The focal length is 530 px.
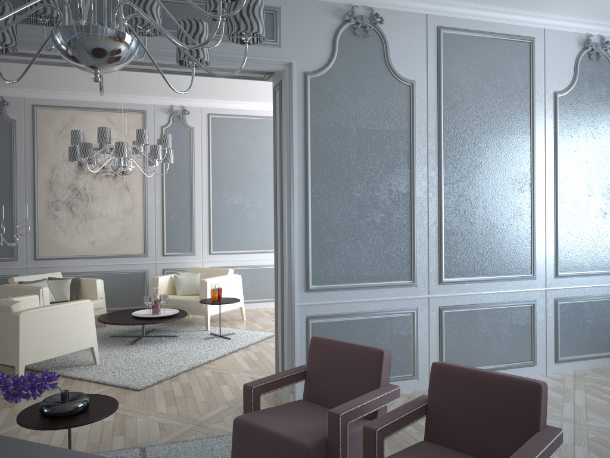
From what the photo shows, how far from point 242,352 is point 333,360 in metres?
2.41

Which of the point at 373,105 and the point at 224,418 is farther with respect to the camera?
the point at 373,105

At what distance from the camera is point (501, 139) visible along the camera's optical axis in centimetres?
394

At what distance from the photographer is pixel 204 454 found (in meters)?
2.74

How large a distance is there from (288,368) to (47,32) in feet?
8.13

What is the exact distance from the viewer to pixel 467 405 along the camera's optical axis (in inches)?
81.3

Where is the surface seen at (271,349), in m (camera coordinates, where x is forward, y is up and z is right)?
(4.93, -1.21, -0.31)

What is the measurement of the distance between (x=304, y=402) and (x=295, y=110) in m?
1.83

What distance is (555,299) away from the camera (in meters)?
4.09

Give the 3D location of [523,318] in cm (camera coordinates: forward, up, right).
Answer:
(401, -75, 166)

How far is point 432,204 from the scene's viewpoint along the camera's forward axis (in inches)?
148

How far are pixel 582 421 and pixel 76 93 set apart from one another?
6.08 metres

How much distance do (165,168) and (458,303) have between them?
4273 millimetres

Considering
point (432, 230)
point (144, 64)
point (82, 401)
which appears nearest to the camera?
point (82, 401)

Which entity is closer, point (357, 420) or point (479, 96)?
point (357, 420)

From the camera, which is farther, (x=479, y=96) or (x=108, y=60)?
(x=479, y=96)

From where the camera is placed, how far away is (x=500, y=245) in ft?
12.9

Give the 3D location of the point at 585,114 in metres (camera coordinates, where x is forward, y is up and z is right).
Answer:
(4.18, 0.83, 2.22)

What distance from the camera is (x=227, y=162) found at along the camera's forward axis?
696 centimetres

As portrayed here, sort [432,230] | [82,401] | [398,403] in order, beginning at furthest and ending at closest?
[432,230], [398,403], [82,401]

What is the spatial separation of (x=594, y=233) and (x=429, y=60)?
6.38 ft

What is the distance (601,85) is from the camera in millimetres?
4229

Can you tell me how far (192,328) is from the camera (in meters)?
5.80
